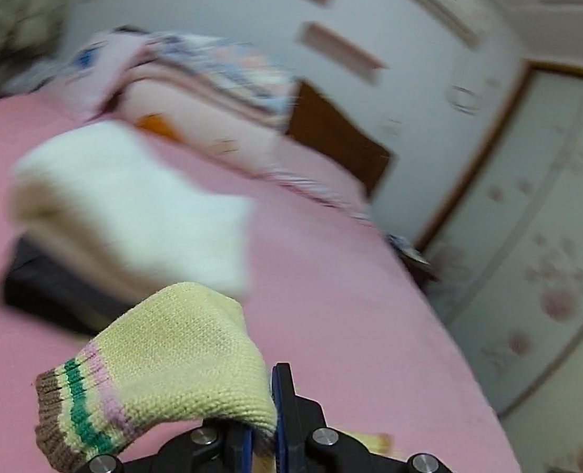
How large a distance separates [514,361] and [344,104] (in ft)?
5.341

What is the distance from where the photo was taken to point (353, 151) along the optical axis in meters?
1.793

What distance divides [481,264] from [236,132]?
1505 mm

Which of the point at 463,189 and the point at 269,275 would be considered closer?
the point at 269,275

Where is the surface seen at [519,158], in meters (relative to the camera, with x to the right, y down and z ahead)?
(1.471, -0.568, 1.673)

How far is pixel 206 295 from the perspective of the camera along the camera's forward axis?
12.6 centimetres

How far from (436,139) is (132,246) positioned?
83.22 inches

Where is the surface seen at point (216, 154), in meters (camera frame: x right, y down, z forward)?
(-0.266, -0.308, 1.150)

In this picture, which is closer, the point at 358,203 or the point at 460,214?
the point at 358,203

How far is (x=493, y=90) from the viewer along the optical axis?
5.953 feet

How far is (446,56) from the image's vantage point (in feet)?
5.618

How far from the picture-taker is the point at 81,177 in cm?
22.4

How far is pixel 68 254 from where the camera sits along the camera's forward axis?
8.88 inches

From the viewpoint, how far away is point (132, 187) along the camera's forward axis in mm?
279

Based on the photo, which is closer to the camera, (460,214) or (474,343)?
(474,343)

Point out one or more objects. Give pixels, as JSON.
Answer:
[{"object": "wardrobe", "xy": [574, 277]}]

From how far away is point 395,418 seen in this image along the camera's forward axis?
0.420 meters
